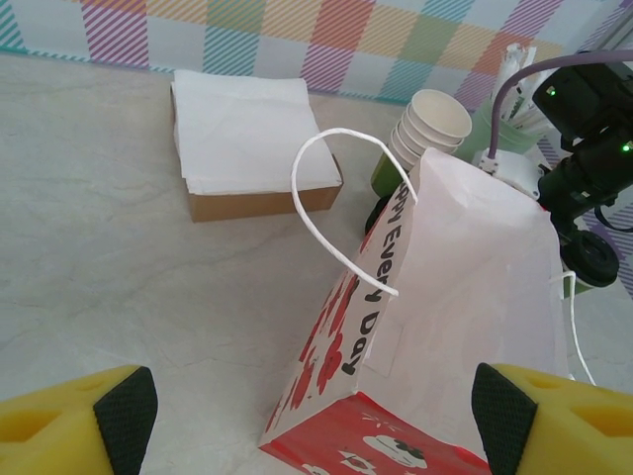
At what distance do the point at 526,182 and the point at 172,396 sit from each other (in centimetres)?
44.2

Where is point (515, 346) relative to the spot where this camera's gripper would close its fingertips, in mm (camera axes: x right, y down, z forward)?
(147, 43, 186)

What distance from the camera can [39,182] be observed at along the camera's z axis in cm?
47.5

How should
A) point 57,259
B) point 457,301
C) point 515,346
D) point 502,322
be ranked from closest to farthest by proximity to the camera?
1. point 515,346
2. point 502,322
3. point 457,301
4. point 57,259

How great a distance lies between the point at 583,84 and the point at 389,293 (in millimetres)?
303

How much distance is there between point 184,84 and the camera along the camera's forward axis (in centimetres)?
54.8

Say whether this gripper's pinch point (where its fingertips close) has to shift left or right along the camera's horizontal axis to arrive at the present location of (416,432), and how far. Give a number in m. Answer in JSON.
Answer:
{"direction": "right", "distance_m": 0.054}

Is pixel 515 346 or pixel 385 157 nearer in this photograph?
pixel 515 346

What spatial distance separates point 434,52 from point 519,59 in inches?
8.40

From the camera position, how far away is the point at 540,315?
27.0cm

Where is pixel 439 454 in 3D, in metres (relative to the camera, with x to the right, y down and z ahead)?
(0.070, 0.118, 0.210)

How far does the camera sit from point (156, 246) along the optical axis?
0.48m

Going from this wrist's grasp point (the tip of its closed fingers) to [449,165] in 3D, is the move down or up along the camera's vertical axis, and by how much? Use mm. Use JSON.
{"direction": "up", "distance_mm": 94}

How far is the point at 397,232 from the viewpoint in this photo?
10.57 inches

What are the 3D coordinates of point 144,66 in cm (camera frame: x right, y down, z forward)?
(-28.0, -29.0, 65.0)

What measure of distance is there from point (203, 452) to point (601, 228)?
0.87 metres

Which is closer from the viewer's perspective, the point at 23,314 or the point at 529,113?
the point at 23,314

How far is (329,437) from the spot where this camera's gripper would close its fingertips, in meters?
0.20

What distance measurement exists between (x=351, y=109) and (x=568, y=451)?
735 millimetres

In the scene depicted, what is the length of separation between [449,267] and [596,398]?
325 millimetres

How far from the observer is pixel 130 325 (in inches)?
16.55

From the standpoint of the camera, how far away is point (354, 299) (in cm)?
27.6

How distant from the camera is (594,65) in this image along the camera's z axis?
0.35 m

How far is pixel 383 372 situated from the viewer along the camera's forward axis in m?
0.47

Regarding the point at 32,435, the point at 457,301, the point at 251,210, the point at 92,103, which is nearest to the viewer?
the point at 32,435

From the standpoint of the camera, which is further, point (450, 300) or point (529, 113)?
point (529, 113)

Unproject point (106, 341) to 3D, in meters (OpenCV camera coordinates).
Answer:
(-0.215, 0.108, 0.405)
